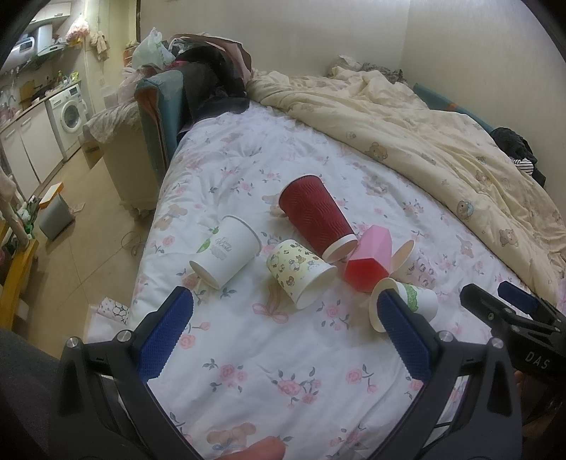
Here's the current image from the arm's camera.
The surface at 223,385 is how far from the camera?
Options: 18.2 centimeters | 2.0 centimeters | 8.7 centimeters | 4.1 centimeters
18.2 centimeters
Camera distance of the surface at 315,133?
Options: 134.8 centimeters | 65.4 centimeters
65.4 centimeters
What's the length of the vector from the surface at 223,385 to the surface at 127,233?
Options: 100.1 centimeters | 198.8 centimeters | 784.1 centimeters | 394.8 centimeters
100.1 centimeters
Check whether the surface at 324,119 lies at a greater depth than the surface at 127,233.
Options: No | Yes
No
